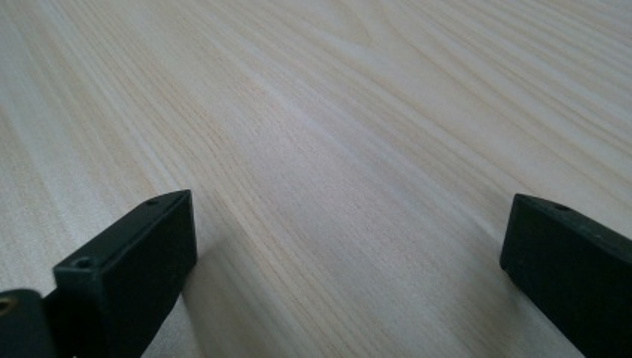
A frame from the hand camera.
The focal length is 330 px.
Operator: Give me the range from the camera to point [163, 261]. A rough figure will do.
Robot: 7 centimetres
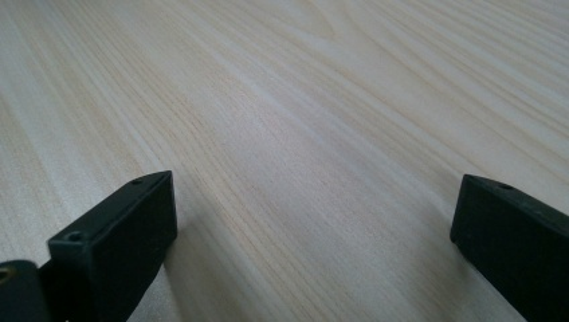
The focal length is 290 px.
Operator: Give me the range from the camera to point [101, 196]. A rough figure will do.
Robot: 10 centimetres
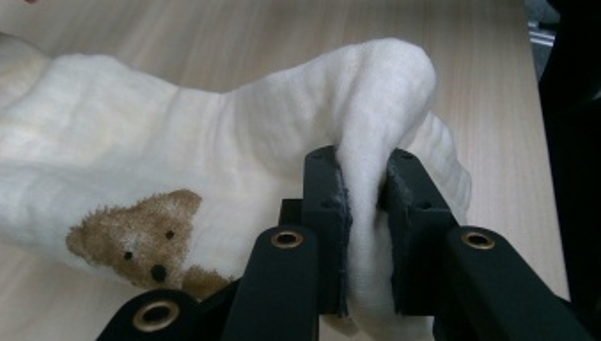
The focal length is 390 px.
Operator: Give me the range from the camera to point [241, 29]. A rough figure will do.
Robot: 25 centimetres
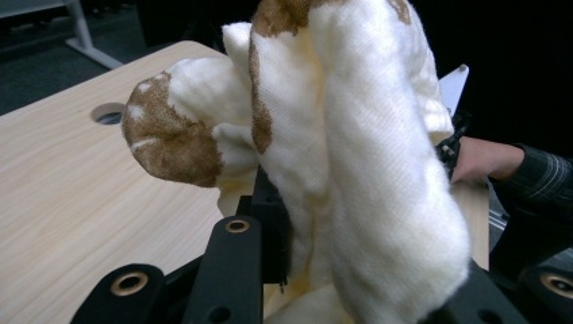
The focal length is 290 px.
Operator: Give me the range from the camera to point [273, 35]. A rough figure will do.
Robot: 8 centimetres
